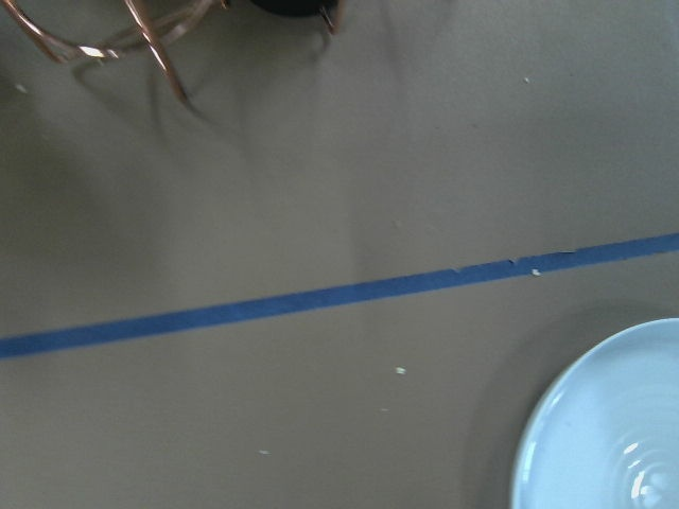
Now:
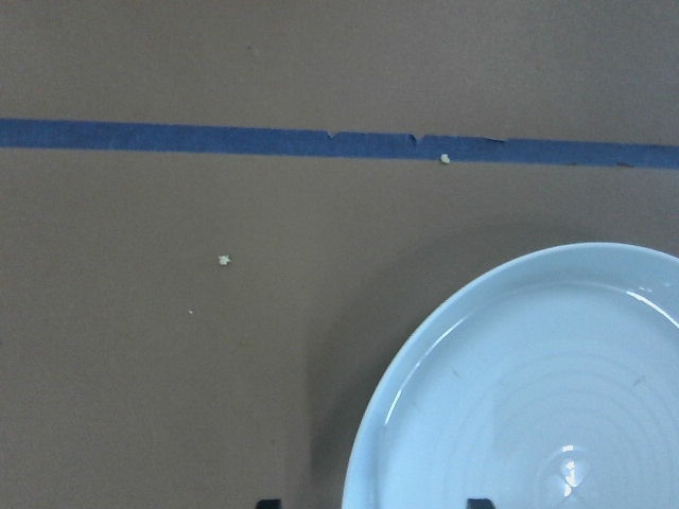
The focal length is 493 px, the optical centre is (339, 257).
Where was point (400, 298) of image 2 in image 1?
[521, 376]
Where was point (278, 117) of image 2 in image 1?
[420, 265]
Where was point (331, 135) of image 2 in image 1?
[456, 270]
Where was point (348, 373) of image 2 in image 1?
[495, 435]
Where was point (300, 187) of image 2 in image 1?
[442, 310]
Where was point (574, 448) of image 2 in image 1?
[659, 463]
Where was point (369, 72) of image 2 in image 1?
[474, 222]
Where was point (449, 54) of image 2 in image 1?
[526, 198]
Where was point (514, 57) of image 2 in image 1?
[570, 191]
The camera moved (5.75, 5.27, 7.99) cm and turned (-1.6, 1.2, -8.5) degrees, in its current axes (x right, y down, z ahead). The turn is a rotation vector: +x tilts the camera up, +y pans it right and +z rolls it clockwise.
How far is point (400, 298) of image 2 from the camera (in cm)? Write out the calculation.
Match in image 1: (521, 376)
Lens distortion: small
Without the rotation = (521, 376) rotated by (1.6, -1.2, 8.5) degrees = (490, 385)
Parallax in x = 490 - 400 = 90 px
Pixels from centre = 490 - 339 = 151 px
Depth = (focal length * move right - pixels from centre * move ahead) / parallax = (493 * 5.75 - 151 * 7.99) / 90 = (2834.75 - 1206.49) / 90 = 1628.26 / 90 = 18.1 cm
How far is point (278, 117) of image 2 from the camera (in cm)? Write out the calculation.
Match in image 1: (420, 265)
Lens distortion: small
Without the rotation = (420, 265) rotated by (1.6, -1.2, 8.5) degrees = (408, 262)
Parallax in y = 262 - 117 = 145 px
Pixels from centre = 262 - 257 = 5 px
Depth = (focal length * move down - pixels from centre * move ahead) / parallax = (493 * 5.27 - 5 * 7.99) / 145 = (2598.11 - 39.95) / 145 = 2558.16 / 145 = 17.6 cm
